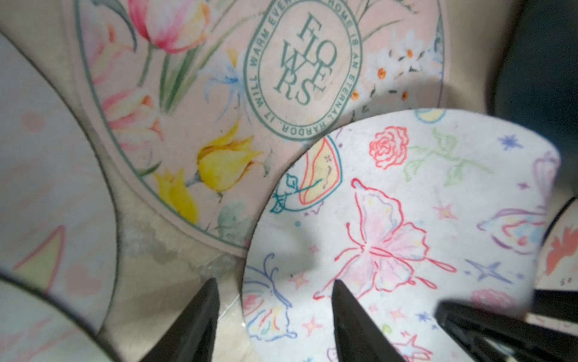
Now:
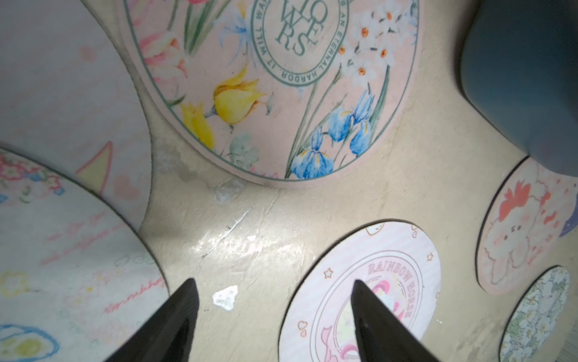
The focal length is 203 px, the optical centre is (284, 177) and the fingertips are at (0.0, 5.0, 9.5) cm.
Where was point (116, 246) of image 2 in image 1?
[67, 357]
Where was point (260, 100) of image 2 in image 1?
[256, 161]
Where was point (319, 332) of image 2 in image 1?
out of view
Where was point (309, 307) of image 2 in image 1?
out of view
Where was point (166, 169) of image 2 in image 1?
[136, 251]
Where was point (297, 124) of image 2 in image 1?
[301, 185]
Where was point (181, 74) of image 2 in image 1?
[156, 137]
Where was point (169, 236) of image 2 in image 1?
[140, 332]
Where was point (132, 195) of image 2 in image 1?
[91, 288]
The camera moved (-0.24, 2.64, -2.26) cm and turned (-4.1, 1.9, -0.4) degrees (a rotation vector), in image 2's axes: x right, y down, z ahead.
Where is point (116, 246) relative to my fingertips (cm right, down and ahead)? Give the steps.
Match in image 1: (67, 357)
Lens distortion: small
Without the rotation = (67, 357) rotated by (4.1, -1.9, 0.4) degrees = (64, 337)
Shift in y = 337 - 246 = 91 px
Pixels from centre = 337 - 177 = 160 px
Depth = (focal length · move down - pixels from centre · move ahead) / shift = (203 · 2.64 - 160 · (-2.26)) / 91 = (535.92 - (-361.6)) / 91 = 897.52 / 91 = 9.9 cm
Right of the camera ≈ -8.2 cm
Down from the camera ≈ 3.2 cm
From the fingertips = (right, down, depth) - fingertips = (-8.2, 3.2, 9.9) - (0.0, 5.0, 9.5) = (-8.2, -1.8, 0.4) cm
If I closed now, would that point be between the fingertips? no
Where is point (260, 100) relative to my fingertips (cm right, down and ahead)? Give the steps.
Match in image 1: (256, 161)
Lens distortion: small, but non-square pixels can throw off triangulation
Depth ≈ 11.4 cm
Right of the camera ≈ -1.3 cm
Down from the camera ≈ -4.0 cm
From the fingertips = (right, down, depth) - fingertips = (-1.3, -4.0, 11.4) - (0.0, 5.0, 9.5) = (-1.3, -9.0, 1.9) cm
If I closed now, would that point be between the fingertips? no
